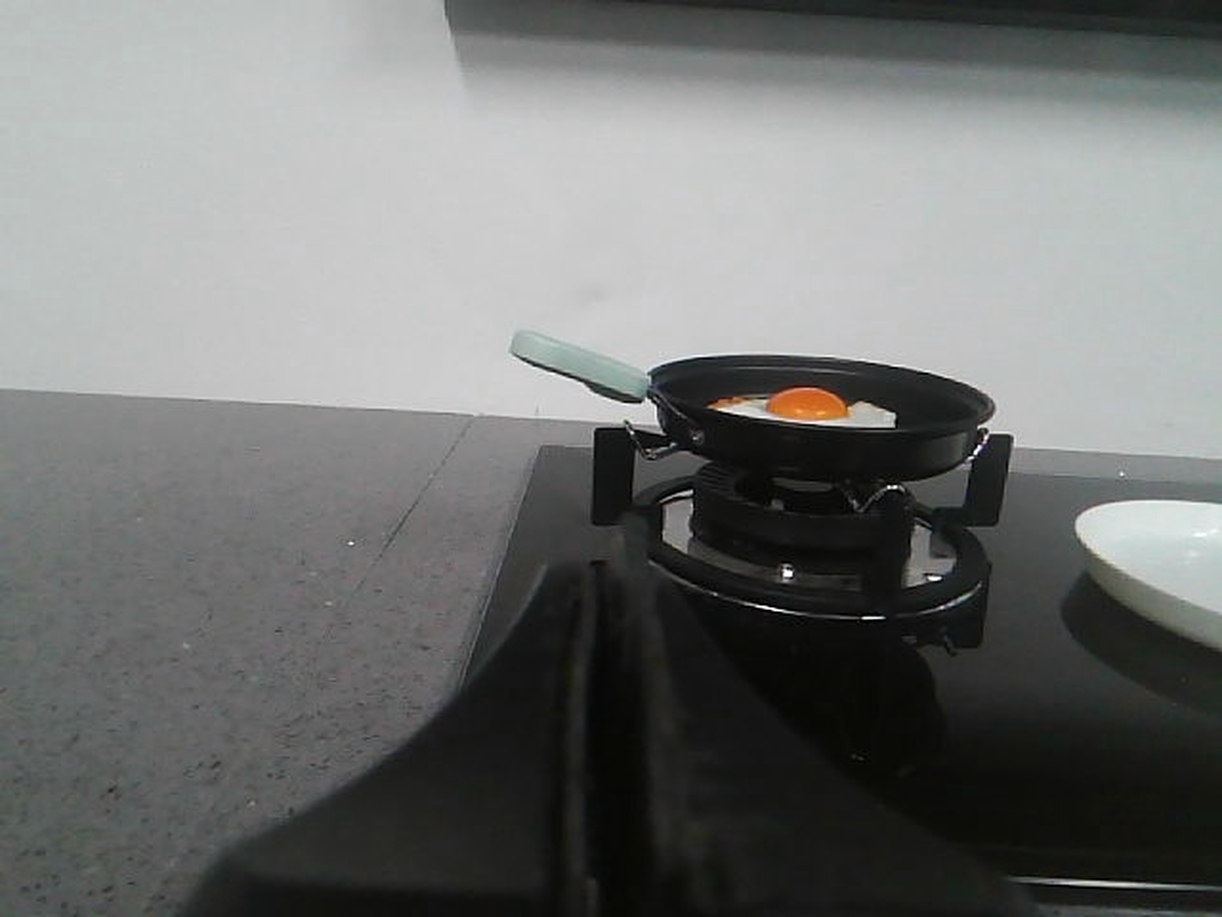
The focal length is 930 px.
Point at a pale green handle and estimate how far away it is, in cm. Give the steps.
Pixel: (577, 362)
Edges: (512, 339), (649, 394)
Apparent span = √((649 − 512)² + (394 − 339)²) = 148 px
True span ≈ 6.3 cm
Distance from the camera = focal length × true span / apparent span = 930 × 6.3 / 148 = 39.6 cm
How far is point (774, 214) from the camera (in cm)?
71.1
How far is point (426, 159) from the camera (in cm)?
70.1
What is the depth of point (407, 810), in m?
0.064
